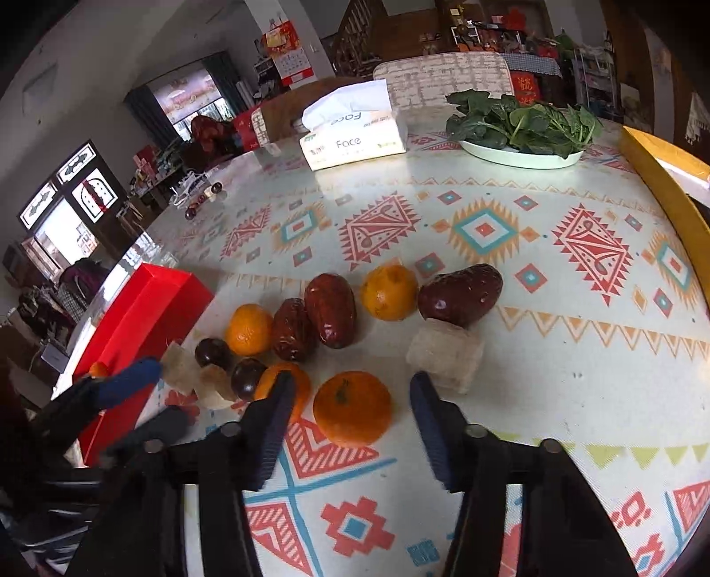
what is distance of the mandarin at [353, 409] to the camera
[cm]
About 10.7cm
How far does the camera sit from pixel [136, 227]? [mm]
About 3294mm
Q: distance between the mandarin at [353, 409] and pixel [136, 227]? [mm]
About 4924mm
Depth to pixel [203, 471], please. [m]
About 0.055m
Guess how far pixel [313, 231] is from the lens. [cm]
About 25.9cm
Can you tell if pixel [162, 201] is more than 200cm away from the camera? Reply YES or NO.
YES
